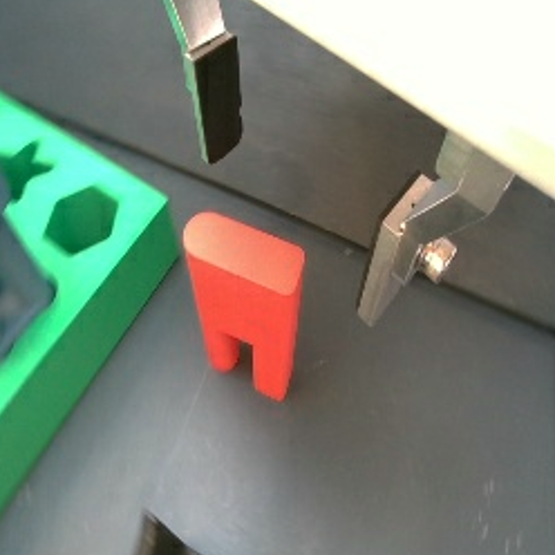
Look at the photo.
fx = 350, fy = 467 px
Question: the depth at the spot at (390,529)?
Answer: 21.2cm

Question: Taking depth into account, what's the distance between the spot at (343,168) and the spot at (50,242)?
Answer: 23.1cm

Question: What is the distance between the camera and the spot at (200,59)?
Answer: 12.5cm

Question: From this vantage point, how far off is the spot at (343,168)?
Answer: 29.7cm

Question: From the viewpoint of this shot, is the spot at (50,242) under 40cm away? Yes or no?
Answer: yes

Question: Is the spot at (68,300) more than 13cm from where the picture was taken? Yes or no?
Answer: yes

